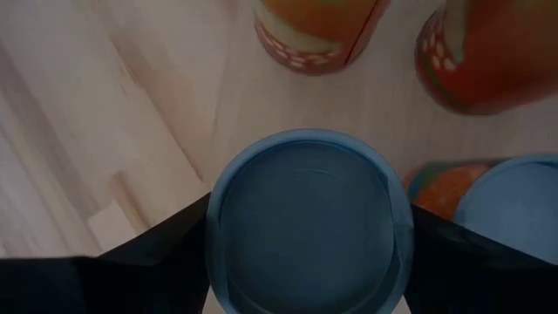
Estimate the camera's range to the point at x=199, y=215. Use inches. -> 3.3 inches, roughly.
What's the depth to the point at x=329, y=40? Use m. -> It's about 0.121 meters away.
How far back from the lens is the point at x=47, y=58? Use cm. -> 32.4 centimeters, roughly.
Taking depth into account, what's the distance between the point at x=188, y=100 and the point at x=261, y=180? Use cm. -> I get 25.4 centimeters.
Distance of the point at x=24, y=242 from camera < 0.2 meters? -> nope
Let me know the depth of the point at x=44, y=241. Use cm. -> Approximately 31.6 centimeters.
